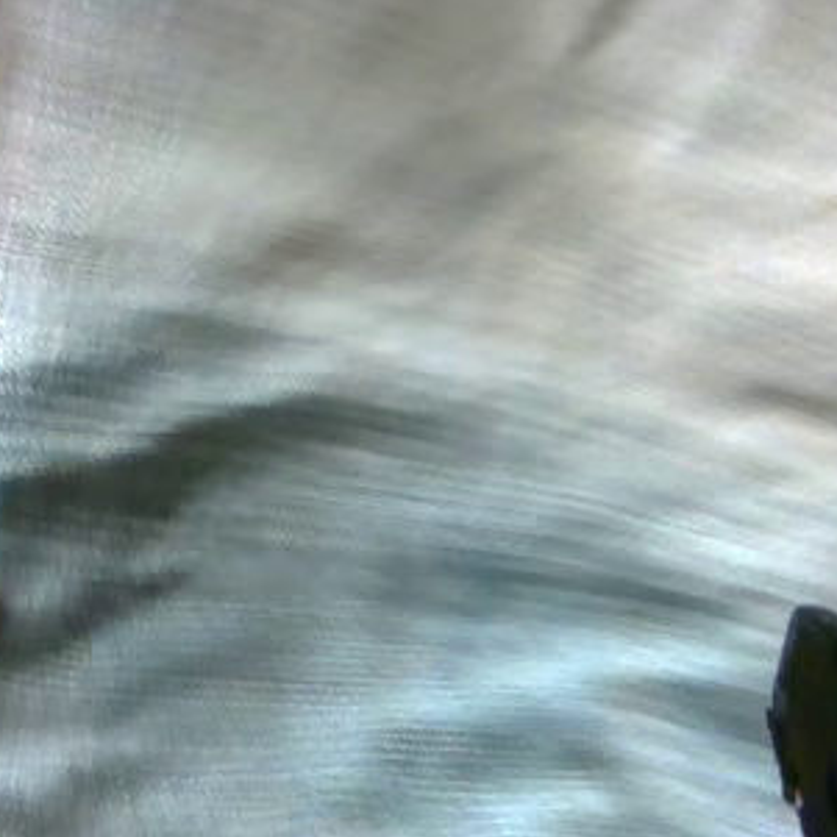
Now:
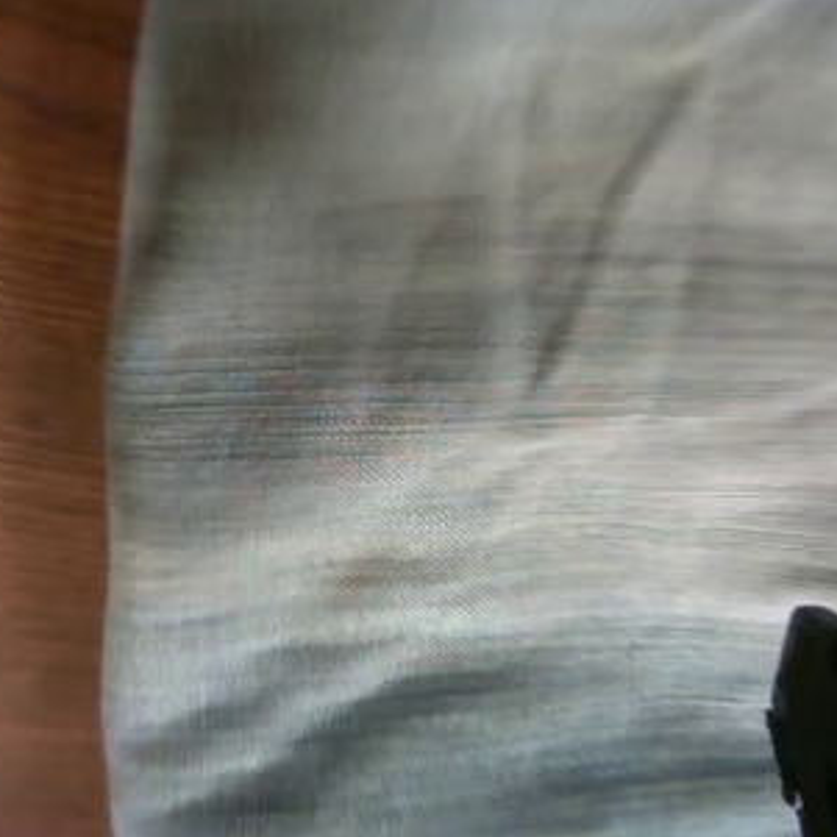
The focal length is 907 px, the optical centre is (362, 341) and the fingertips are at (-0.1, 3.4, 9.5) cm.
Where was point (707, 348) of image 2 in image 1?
[768, 88]
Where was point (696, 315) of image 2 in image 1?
[770, 41]
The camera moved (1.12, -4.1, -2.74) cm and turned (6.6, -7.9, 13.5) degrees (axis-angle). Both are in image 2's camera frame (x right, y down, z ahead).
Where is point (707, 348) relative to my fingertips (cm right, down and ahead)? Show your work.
Match in image 1: (768, 88)
Lens distortion: small
With the camera's turn undone = (768, 88) rotated by (-6.6, 7.9, -13.5) degrees = (849, 78)
Disparity in y = 78 − 348 = -270 px
Pixels from centre = 78 − 341 = -263 px
Depth = (focal length × move down − pixels from centre × move ahead) / disparity = (907 × (-4.1) − (-263) × (-2.74)) / (-270) = (-3718.7 − 720.62) / (-270) = -4439.32 / (-270) = 16.4 cm
Right of the camera = (x − centre x) × depth / focal length = (707 − 362) × 16.4 / 907 = 6.2 cm
Down from the camera = (y − centre y) × depth / focal length = (348 − 341) × 16.4 / 907 = 0.1 cm
Offset = (right, down, depth) − fingertips = (6.2, 0.1, 16.4) − (-0.1, 3.4, 9.5) = (6.3, -3.3, 6.9) cm
Between the fingers? no
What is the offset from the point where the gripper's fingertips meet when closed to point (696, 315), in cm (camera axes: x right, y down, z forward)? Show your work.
Match in image 1: (770, 41)
Lens distortion: small
With the camera's turn undone = (770, 41) rotated by (-6.6, 7.9, -13.5) degrees = (836, 33)
Disparity in y = 33 − 315 = -282 px
Pixels from centre = 33 − 341 = -308 px
Depth = (focal length × move down − pixels from centre × move ahead) / disparity = (907 × (-4.1) − (-308) × (-2.74)) / (-282) = (-3718.7 − 843.92) / (-282) = -4562.62 / (-282) = 16.2 cm
Right of the camera = (x − centre x) × depth / focal length = (696 − 362) × 16.2 / 907 = 6.0 cm
Down from the camera = (y − centre y) × depth / focal length = (315 − 341) × 16.2 / 907 = -0.5 cm
Offset = (right, down, depth) − fingertips = (6.0, -0.5, 16.2) − (-0.1, 3.4, 9.5) = (6.1, -3.9, 6.7) cm
Between the fingers? no
